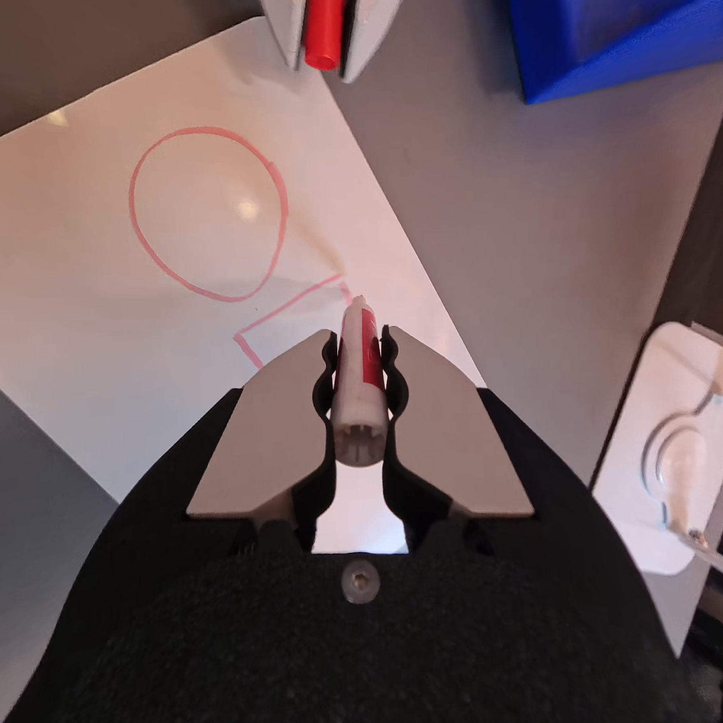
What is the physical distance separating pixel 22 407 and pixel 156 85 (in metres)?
0.177

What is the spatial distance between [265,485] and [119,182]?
0.182m

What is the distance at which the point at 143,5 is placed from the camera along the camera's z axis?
0.511 ft

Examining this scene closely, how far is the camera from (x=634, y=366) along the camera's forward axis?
284mm

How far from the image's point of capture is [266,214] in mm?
184

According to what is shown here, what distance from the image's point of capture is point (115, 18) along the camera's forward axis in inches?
6.05

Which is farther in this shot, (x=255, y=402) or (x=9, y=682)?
(x=9, y=682)

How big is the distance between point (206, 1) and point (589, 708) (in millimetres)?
279

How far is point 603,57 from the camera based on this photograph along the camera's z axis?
16.0 centimetres

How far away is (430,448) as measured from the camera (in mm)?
77

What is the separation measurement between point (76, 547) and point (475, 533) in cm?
22.8

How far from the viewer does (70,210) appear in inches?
6.27

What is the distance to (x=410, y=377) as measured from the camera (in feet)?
0.324

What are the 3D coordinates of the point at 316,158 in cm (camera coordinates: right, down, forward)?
(-2.6, -11.9, 18.8)

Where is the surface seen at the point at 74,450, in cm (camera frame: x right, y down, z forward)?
(-15.4, 4.8, 17.5)

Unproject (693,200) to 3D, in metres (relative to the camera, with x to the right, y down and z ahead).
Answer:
(0.283, -0.137, 0.275)

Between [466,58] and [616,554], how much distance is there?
0.272 meters

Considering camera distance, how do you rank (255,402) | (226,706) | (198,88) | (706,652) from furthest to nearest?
(706,652)
(198,88)
(255,402)
(226,706)

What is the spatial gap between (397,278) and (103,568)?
192mm

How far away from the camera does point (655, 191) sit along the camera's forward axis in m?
0.262

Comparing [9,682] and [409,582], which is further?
[9,682]

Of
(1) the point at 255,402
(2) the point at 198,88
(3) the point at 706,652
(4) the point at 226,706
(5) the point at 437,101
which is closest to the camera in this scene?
(4) the point at 226,706

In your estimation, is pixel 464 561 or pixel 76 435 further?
pixel 76 435
